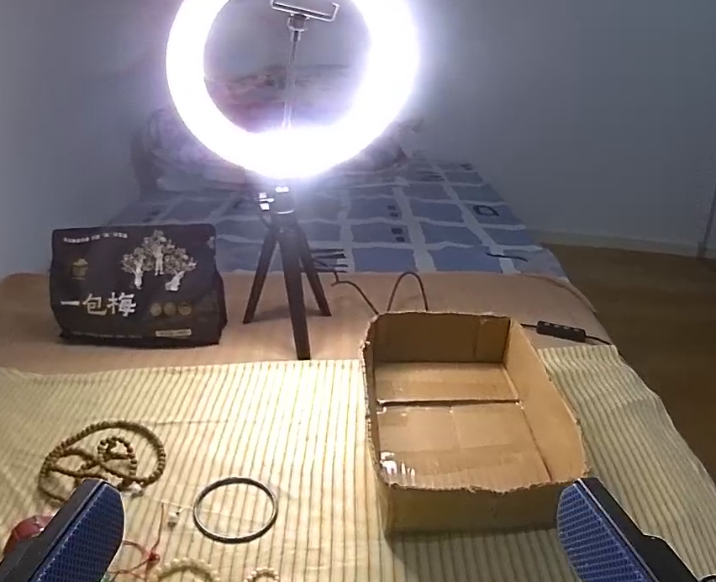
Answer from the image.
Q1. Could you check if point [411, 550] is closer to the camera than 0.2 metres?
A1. No.

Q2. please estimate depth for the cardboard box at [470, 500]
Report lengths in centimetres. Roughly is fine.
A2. Depth: 35 centimetres.

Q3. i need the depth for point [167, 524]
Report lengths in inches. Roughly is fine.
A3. The depth is 15 inches.

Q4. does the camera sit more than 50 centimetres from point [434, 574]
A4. No.

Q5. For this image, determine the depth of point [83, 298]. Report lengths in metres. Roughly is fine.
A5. Point [83, 298] sits about 0.61 metres away.

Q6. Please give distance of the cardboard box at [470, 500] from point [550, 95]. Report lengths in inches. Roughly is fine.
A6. Approximately 69 inches.

